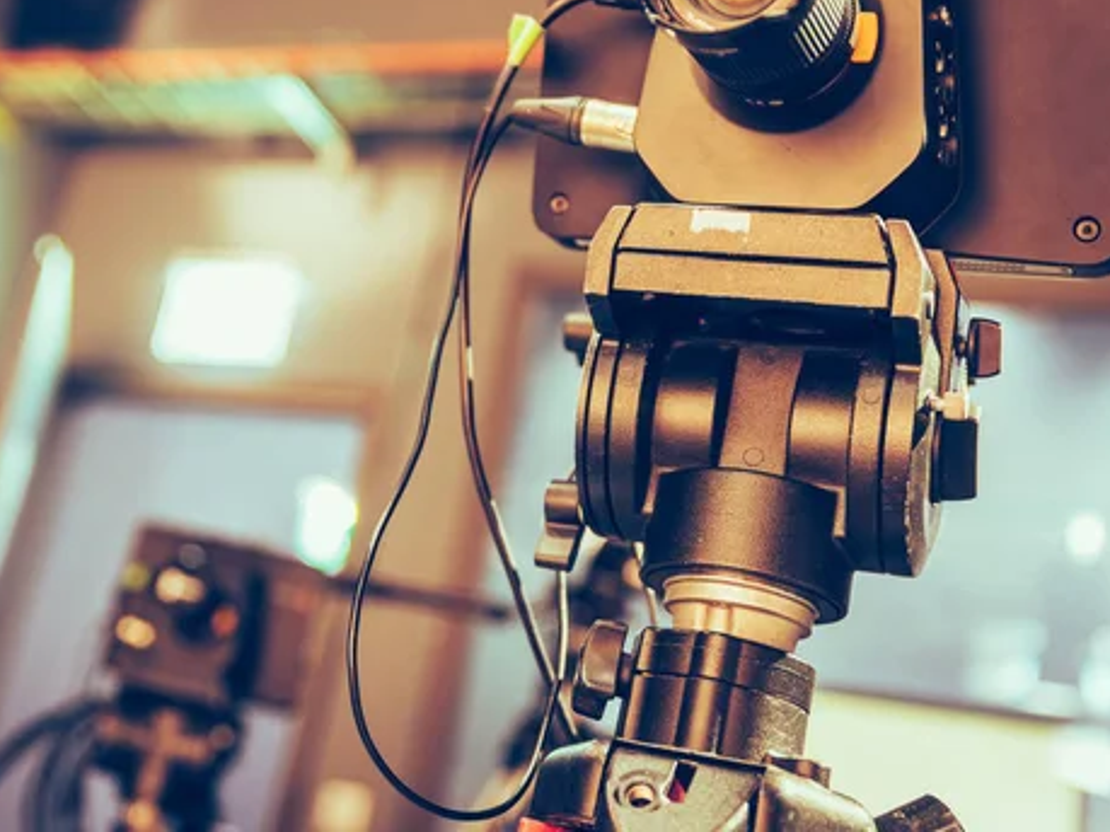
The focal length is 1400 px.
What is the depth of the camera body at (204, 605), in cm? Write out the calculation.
Opposite edges: (111, 609), (309, 654)
Physical size ≈ 29.1 cm
Size in pixels = sqrt((309 - 111)^2 + (654 - 609)^2) = 203 px
Depth = focal length * physical size / size in pixels = 1400 * 29.1 / 203 = 200.7 cm
